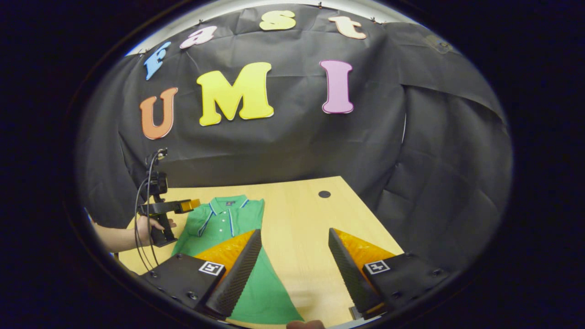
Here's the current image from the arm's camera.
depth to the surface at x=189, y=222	0.427 m
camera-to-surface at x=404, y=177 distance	0.674 m
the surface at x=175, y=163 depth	0.598 m
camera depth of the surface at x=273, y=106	0.573 m
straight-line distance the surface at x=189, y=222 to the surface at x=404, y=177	1.090 m
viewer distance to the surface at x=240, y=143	0.625 m
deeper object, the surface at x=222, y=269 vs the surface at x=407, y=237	The surface at x=407, y=237
